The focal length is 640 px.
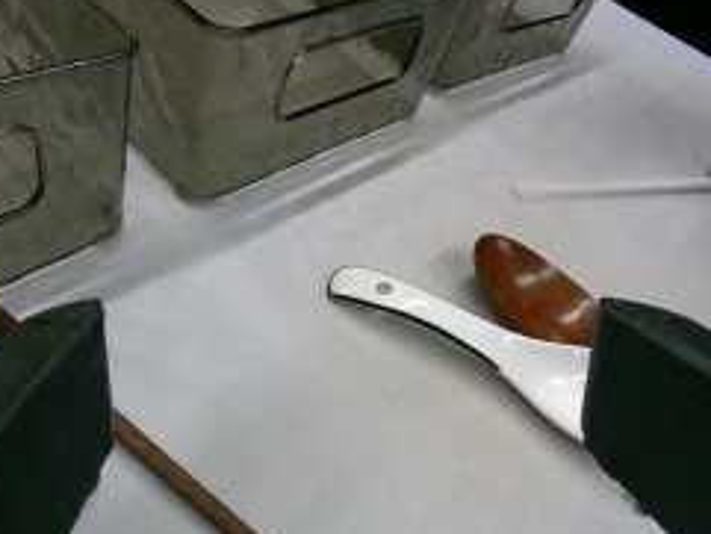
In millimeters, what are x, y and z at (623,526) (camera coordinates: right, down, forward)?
(87, 85, 214)

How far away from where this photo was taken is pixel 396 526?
18.9cm

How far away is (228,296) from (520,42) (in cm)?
26.1

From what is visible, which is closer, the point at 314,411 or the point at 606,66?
the point at 314,411

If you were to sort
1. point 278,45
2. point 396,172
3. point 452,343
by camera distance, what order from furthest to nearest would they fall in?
point 396,172 → point 452,343 → point 278,45

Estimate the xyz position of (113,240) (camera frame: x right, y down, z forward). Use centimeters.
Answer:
(-8.9, -1.0, 22.8)

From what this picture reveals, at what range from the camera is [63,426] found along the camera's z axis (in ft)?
0.247

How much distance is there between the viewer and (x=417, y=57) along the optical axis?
30.0 cm

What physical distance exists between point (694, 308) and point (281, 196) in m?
0.195

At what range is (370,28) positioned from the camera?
25.5 centimetres

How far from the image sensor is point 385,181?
0.300 m

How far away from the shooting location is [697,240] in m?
0.346

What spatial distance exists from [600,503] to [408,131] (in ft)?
0.642

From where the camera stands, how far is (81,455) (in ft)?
0.264

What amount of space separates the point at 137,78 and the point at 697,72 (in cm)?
42.7

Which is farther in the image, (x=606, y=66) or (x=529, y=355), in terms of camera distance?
(x=606, y=66)

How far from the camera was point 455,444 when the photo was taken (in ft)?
0.707
